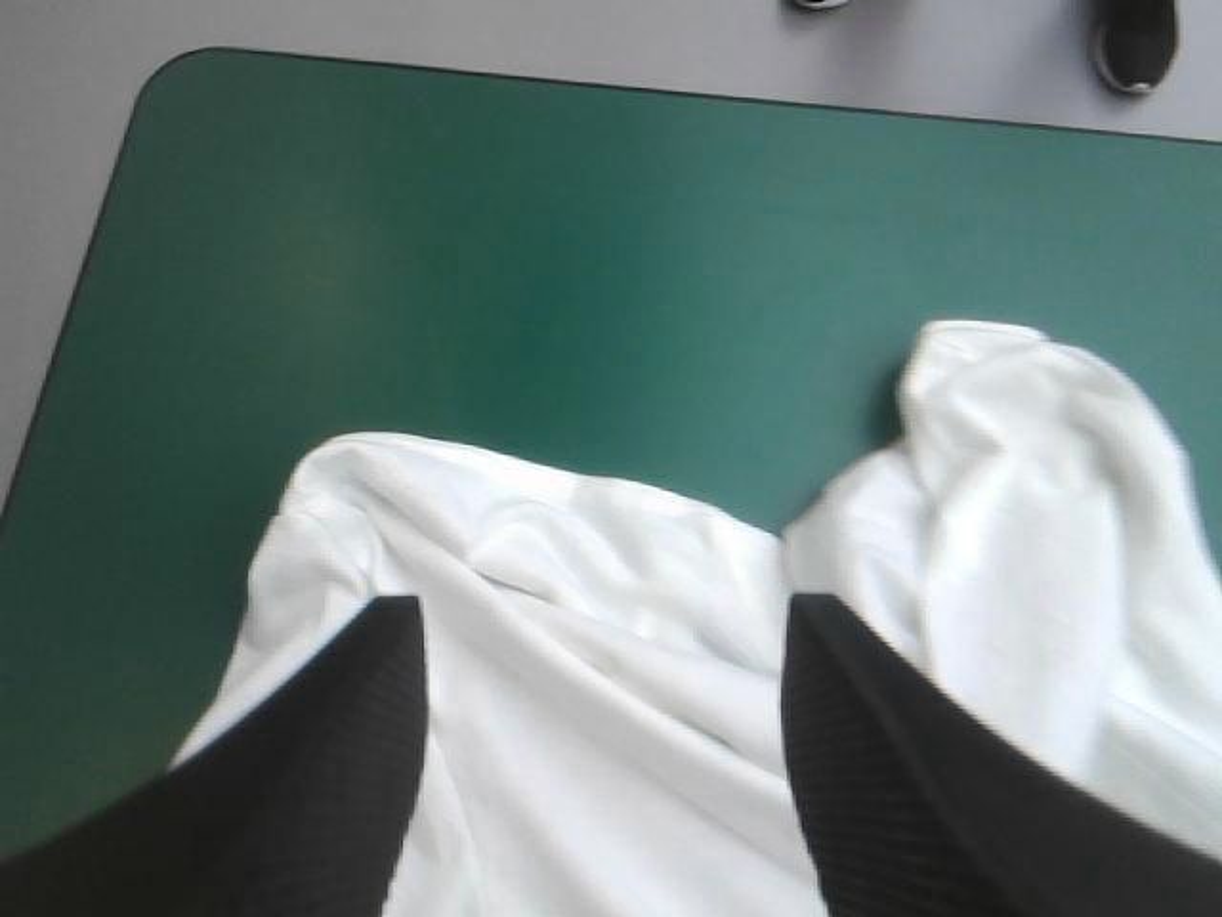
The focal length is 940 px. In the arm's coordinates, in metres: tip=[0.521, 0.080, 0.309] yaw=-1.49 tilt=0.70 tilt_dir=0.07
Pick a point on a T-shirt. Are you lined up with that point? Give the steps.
T-shirt: pixel (631, 650)
Where the gripper would land if it went straight down: (606, 709)
Error right in the image ~ 0.009 m
Error up in the image ~ 0.019 m
Image right, in the arm's axes = (cos(yaw), sin(yaw)) = (cos(-1.49), sin(-1.49)) = (0.081, -0.997)
Image up, in the arm's axes = (-sin(yaw), cos(yaw)) = (0.997, 0.081)
Move = error right * image right + error up * image up = 0.009 * (0.081, -0.997) + 0.019 * (0.997, 0.081) = (0.020, -0.007) m
Target = tip + move = (0.521, 0.080) + (0.020, -0.007) = (0.541, 0.073) m
Distance to move = sqrt(0.020**2 + (-0.007)**2) = 0.021 m
Lined up (within 0.02 m)? 0.021 >= 0.02, so no
